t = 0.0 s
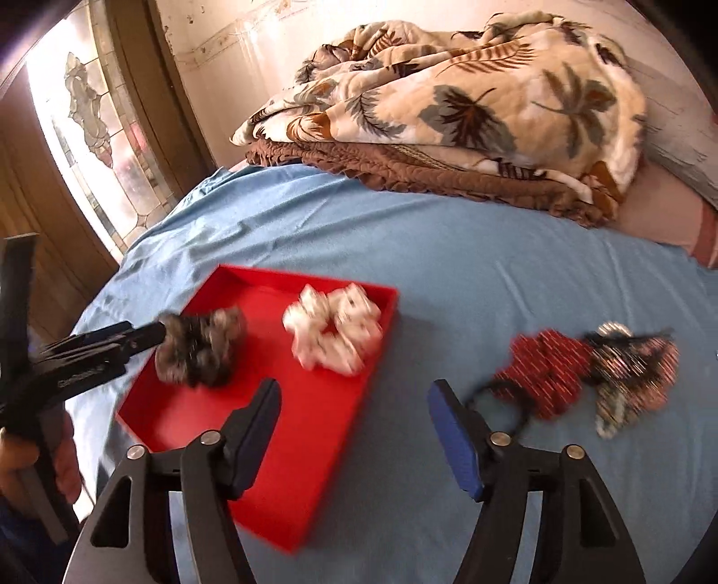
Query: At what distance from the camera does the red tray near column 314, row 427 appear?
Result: About 21.0 cm
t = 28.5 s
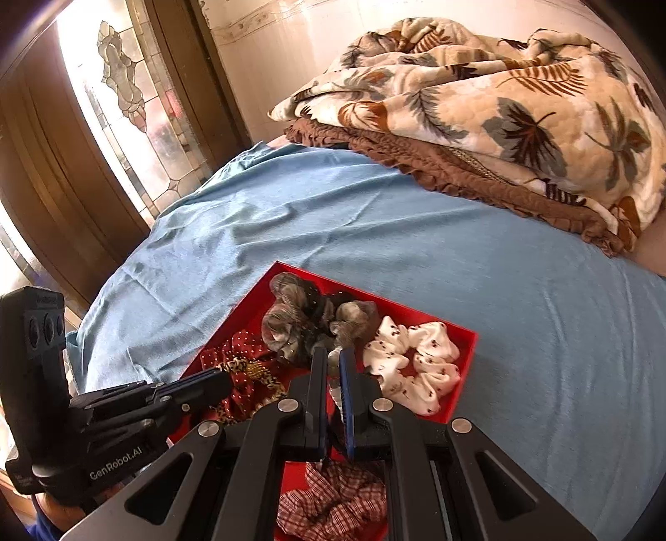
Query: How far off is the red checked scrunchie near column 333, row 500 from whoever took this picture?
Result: About 13.8 cm
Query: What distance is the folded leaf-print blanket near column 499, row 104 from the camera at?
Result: About 23.6 cm
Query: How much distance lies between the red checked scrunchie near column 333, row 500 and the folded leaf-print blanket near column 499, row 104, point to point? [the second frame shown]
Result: About 49.8 cm
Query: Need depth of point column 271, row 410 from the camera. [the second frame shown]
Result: About 7.5 cm
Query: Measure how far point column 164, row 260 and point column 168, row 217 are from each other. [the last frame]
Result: About 16.4 cm
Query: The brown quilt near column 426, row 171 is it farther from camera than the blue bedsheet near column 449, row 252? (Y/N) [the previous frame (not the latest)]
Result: Y
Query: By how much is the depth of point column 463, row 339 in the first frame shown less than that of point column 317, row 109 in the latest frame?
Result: 23.0 cm
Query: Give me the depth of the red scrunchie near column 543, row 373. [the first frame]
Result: About 17.5 cm
